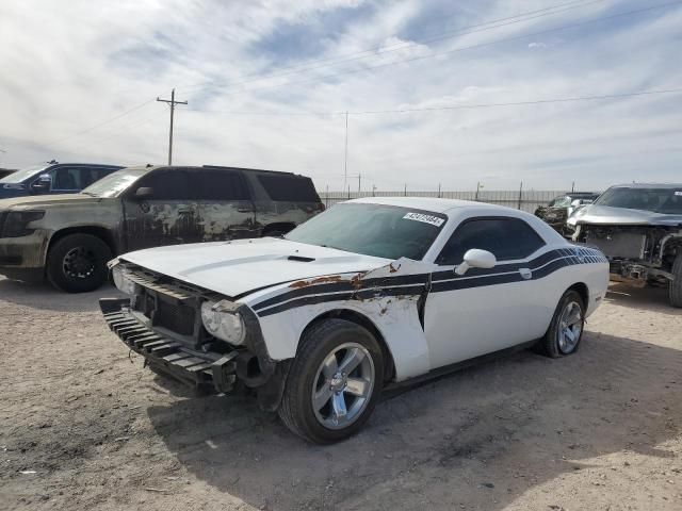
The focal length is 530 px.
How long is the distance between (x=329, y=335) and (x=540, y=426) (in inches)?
70.7

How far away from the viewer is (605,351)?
19.0 feet

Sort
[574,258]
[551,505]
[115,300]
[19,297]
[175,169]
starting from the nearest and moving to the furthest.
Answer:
[551,505] < [115,300] < [574,258] < [19,297] < [175,169]

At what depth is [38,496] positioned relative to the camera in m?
2.66

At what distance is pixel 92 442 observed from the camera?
322cm

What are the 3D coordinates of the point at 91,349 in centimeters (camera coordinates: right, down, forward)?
(-231, 87, 493)

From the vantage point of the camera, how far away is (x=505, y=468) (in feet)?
10.4

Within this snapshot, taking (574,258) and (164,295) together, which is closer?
(164,295)

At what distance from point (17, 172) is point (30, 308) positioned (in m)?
7.01

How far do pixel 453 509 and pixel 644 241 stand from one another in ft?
23.4

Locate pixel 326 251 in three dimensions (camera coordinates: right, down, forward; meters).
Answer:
(-0.11, -0.03, 4.08)

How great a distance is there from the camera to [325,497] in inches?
110

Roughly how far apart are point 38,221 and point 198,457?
5241 millimetres

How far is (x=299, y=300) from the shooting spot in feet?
10.1

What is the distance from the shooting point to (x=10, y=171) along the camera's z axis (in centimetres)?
1725

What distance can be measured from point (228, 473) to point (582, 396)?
3013 mm

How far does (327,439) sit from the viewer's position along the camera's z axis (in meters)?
3.27

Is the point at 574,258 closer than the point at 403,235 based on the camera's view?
No

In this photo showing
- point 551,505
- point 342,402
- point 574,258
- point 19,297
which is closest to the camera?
point 551,505

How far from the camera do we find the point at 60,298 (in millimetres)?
7027

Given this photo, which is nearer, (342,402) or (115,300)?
(342,402)

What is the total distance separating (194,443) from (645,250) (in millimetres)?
7669

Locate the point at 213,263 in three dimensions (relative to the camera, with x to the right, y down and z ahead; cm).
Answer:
(-86, 5, 360)
